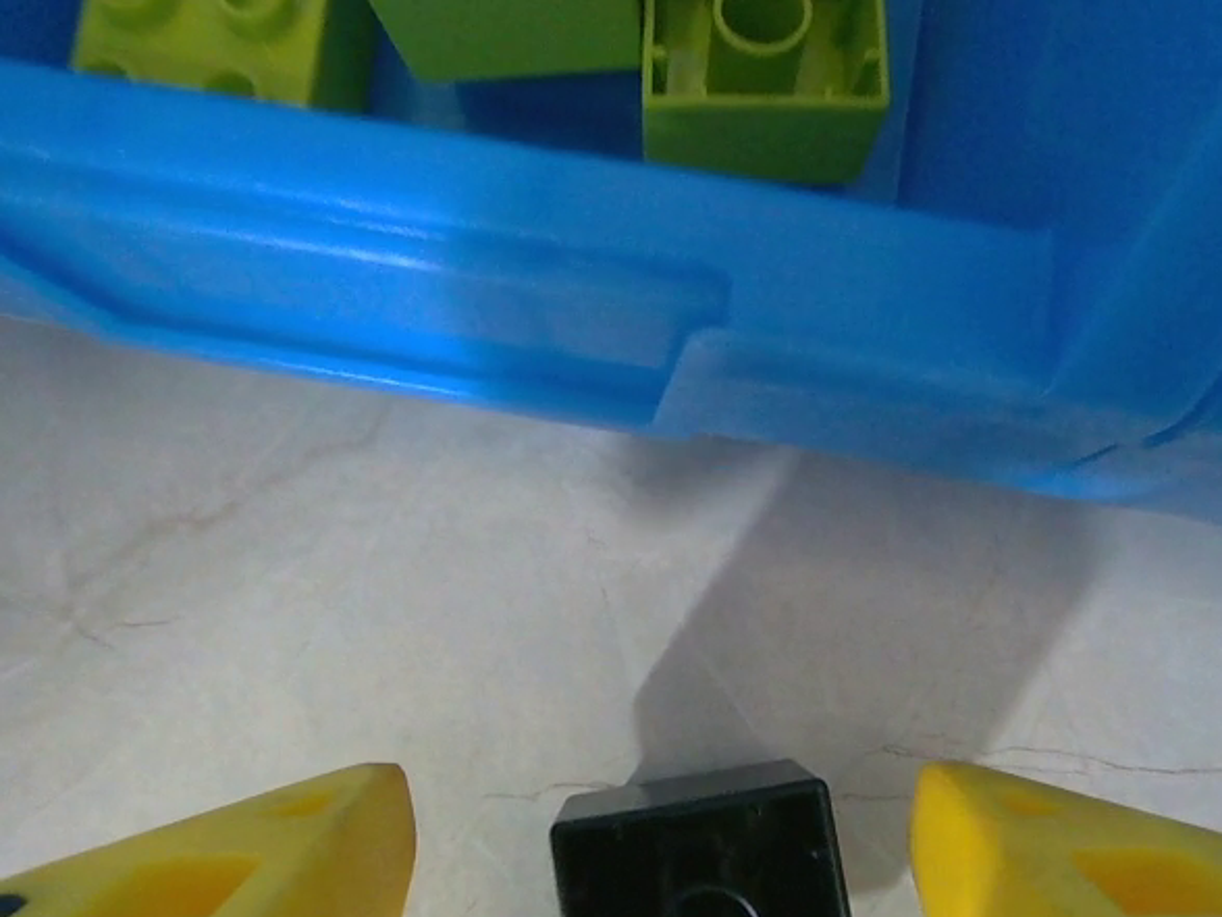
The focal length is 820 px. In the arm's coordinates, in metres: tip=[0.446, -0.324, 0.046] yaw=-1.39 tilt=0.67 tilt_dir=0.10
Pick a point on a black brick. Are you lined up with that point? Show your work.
Black brick: at (707, 884)
Spot straight below the gripper: (659, 810)
Error right in the picture ≈ 0.005 m
Error up in the picture ≈ -0.008 m
Picture right, in the arm's axes = (cos(yaw), sin(yaw)) = (cos(-1.39), sin(-1.39)) = (0.180, -0.984)
Picture up, in the arm's axes = (-sin(yaw), cos(yaw)) = (0.984, 0.180)
Move = error right · picture right + error up · picture up = 0.005 · (0.180, -0.984) + (-0.008) · (0.984, 0.180) = (-0.007, -0.006) m
Goal = tip + move = (0.446, -0.324) + (-0.007, -0.006) = (0.439, -0.330) m
Distance to move = √((-0.007)² + (-0.006)²) = 0.009 m
Lined up (within 0.02 m)? 0.009 < 0.02, so yes
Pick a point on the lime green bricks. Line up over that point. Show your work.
Lime green bricks: at (759, 84)
Spot straight below the gripper: (659, 810)
Error right in the picture ≈ 0.014 m
Error up in the picture ≈ 0.092 m
Picture right, in the arm's axes = (cos(yaw), sin(yaw)) = (cos(-1.39), sin(-1.39)) = (0.180, -0.984)
Picture up, in the arm's axes = (-sin(yaw), cos(yaw)) = (0.984, 0.180)
Move = error right · picture right + error up · picture up = 0.014 · (0.180, -0.984) + 0.092 · (0.984, 0.180) = (0.093, 0.003) m
Goal = tip + move = (0.446, -0.324) + (0.093, 0.003) = (0.539, -0.321) m
Distance to move = √(0.093² + 0.003²) = 0.093 m
Lined up before moving (within 0.02 m)? 0.093 ≥ 0.02, so no
